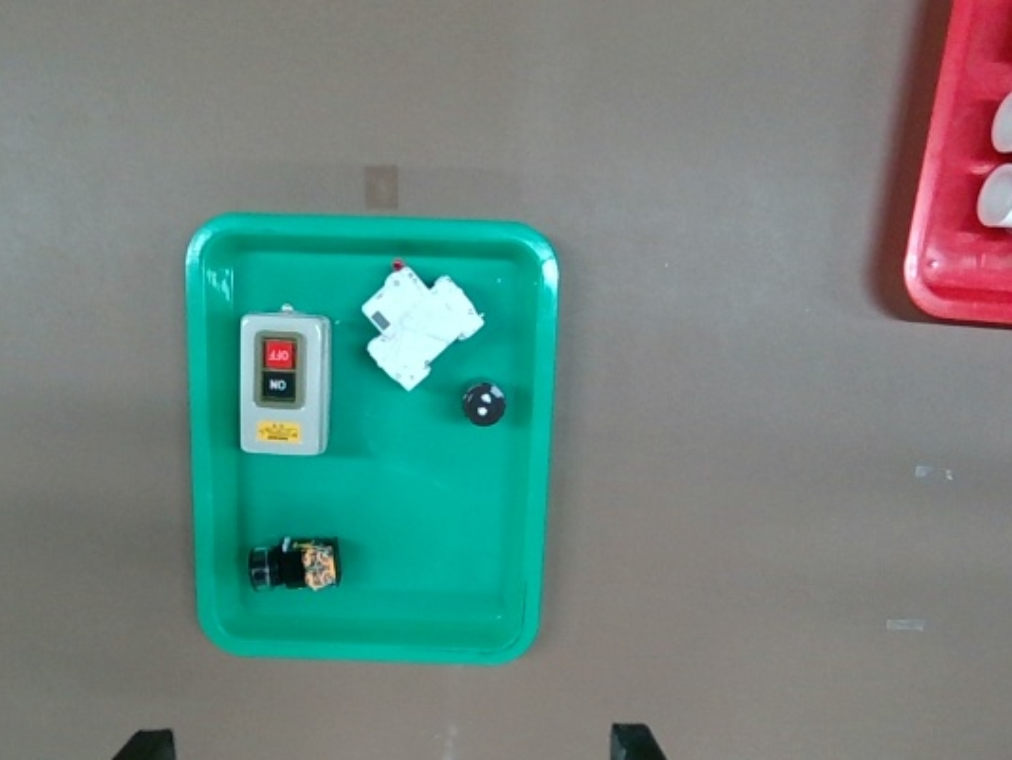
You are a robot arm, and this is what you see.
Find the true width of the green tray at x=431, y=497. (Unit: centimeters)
about 26.0 centimeters
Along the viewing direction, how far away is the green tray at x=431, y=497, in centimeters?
about 57.5 centimeters
